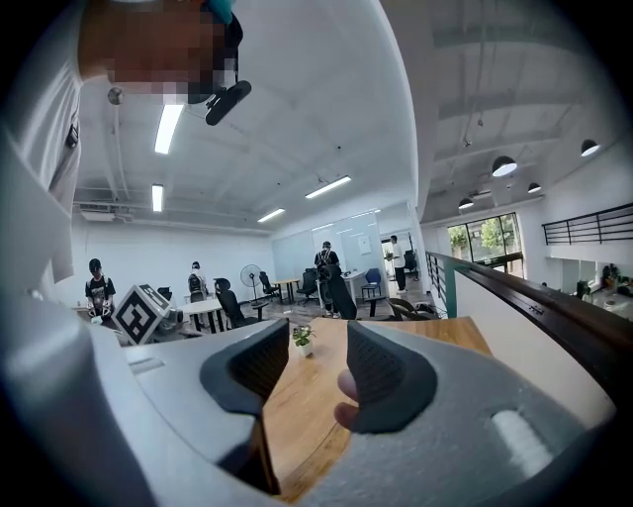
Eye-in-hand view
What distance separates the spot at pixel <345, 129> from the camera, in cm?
Approx. 250.4 cm

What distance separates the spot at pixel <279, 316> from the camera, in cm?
Approx. 335.9 cm

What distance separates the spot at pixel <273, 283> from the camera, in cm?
Approx. 487.0 cm

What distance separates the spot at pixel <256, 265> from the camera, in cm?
Approx. 534.6 cm

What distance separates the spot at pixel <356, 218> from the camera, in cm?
Approx. 412.7 cm

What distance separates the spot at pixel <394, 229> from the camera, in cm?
Approx. 464.1 cm

